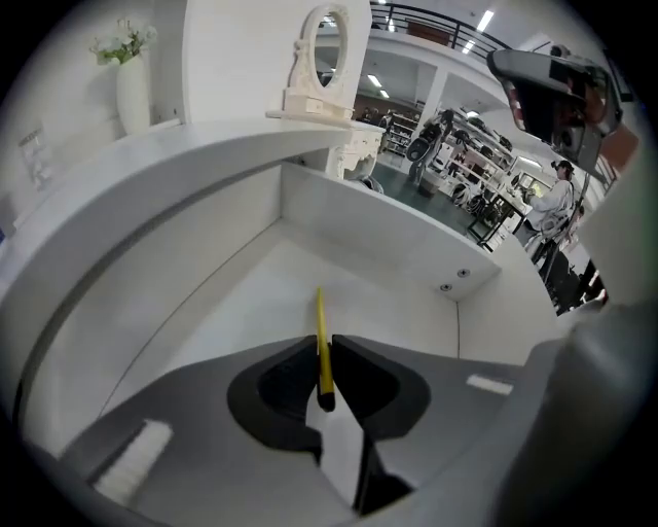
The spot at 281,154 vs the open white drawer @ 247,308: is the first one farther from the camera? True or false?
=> False
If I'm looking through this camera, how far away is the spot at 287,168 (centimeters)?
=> About 17.0 cm
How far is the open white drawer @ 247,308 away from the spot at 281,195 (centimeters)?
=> About 14.9 cm
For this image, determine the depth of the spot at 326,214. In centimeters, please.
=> About 18.5 cm
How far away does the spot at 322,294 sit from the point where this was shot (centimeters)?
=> About 15.3 cm
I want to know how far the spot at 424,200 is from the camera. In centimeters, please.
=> About 223.3 cm
